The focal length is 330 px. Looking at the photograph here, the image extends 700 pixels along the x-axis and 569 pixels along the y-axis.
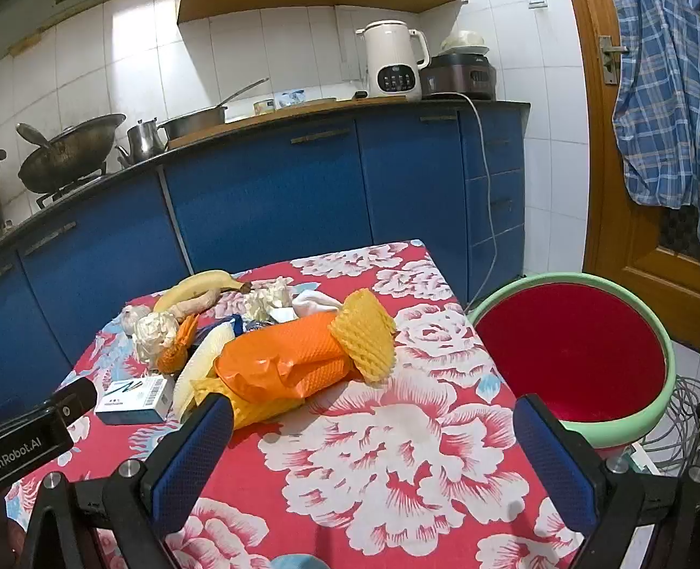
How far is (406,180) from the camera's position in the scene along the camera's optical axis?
0.89 metres

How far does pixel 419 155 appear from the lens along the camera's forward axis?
0.89 meters

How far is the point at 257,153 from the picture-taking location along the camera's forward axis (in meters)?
0.67

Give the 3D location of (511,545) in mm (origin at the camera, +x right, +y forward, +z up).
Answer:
(84, 121, -141)

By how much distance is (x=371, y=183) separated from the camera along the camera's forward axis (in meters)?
0.84

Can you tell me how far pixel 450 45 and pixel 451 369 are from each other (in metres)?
1.29

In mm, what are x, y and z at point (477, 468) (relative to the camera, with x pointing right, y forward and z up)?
(78, 174, -115)

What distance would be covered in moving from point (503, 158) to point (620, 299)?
95.3cm

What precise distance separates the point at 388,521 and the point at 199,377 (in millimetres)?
181

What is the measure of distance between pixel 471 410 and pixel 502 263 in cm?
118.3

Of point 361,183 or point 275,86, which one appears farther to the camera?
point 275,86

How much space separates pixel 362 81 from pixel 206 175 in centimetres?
95.1

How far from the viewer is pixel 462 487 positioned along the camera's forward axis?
6.49 inches

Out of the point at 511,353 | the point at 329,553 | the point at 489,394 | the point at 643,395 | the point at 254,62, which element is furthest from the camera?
the point at 254,62

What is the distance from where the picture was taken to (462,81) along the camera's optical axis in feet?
3.41

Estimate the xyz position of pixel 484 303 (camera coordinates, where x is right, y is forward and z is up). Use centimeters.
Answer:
(15.9, 37.2, -2.2)

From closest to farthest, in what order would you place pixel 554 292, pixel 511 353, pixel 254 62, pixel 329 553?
pixel 329 553 → pixel 554 292 → pixel 511 353 → pixel 254 62

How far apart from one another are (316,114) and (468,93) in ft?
2.34

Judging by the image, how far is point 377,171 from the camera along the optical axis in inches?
33.01

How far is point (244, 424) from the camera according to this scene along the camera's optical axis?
0.23 m

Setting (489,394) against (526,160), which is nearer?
(489,394)

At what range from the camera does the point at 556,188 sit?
1.09 metres
